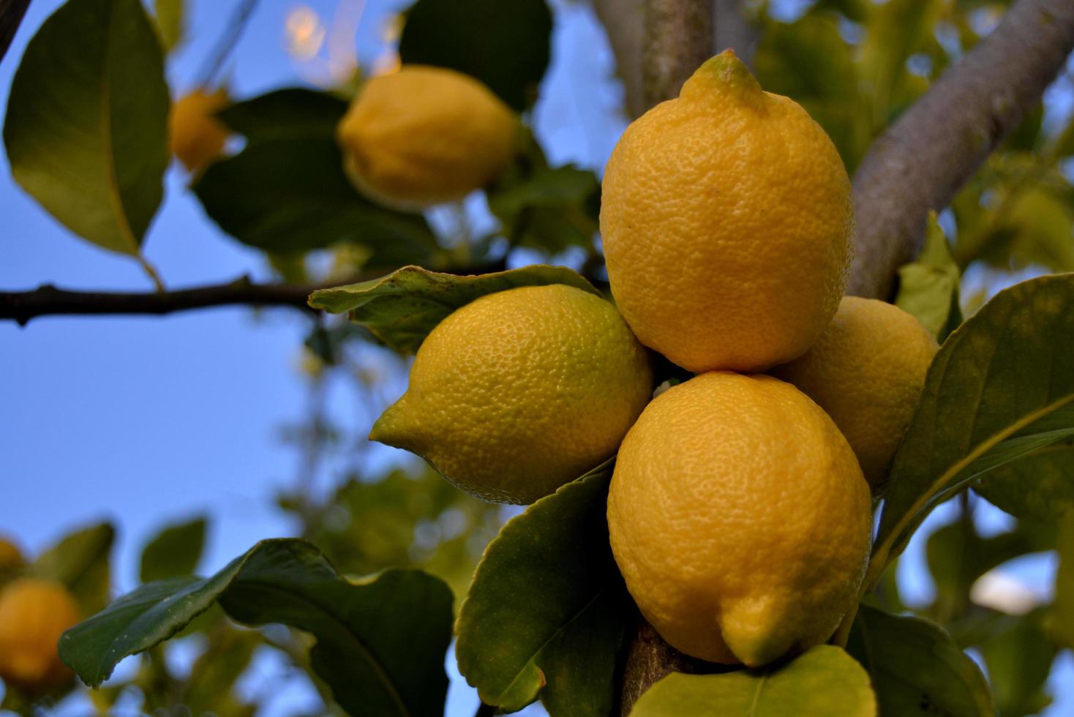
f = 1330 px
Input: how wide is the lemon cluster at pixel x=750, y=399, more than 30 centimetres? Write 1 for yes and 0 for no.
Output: 0
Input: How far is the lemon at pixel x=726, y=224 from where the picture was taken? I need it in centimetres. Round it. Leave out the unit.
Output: 35
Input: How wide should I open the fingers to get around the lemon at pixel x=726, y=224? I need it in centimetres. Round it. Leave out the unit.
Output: 7
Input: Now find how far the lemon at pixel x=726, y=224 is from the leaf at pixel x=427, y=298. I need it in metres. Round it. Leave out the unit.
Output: 0.10
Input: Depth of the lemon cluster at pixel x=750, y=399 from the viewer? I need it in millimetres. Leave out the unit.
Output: 349
